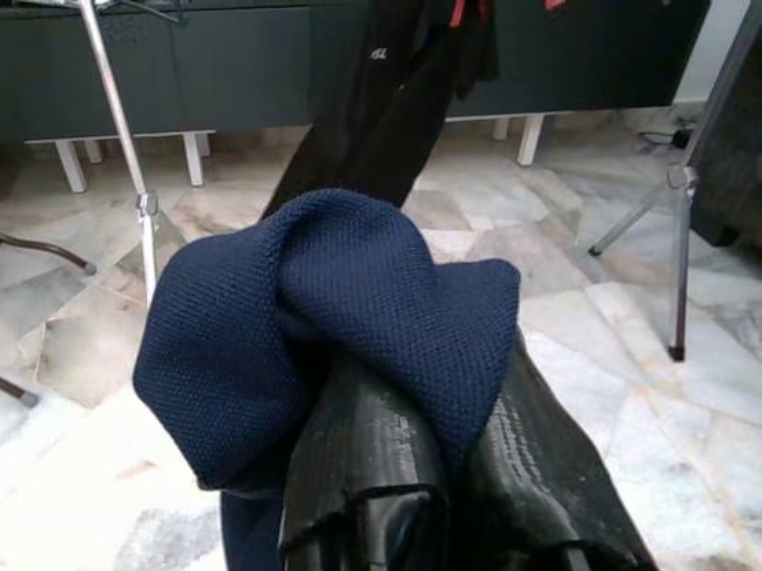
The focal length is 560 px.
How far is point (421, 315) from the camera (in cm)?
6.9
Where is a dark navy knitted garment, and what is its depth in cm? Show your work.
Pixel: (337, 271)
Opposite edges: (141, 348), (514, 323)
Size in pixels = √((514 - 141)² + (348 - 323)²) = 374 px
Physical size ≈ 5.5 cm
Distance = focal length · physical size / size in pixels = 560 · 5.5 / 374 = 8.2 cm
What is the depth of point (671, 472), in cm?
95.3
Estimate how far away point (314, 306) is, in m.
0.073
